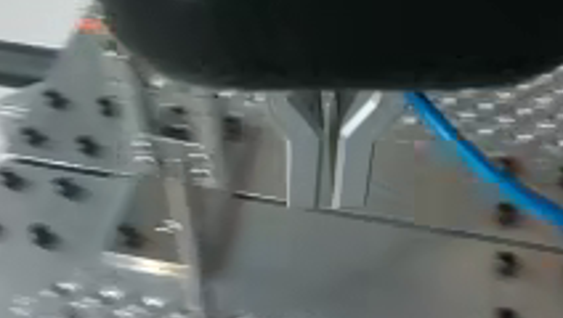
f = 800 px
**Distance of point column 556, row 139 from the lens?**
I'd estimate 42.6 centimetres.

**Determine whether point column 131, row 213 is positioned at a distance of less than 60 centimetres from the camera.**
Yes.

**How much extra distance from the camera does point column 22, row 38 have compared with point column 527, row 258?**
Estimated 122.6 centimetres.

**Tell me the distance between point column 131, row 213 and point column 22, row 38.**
I get 131.8 centimetres.

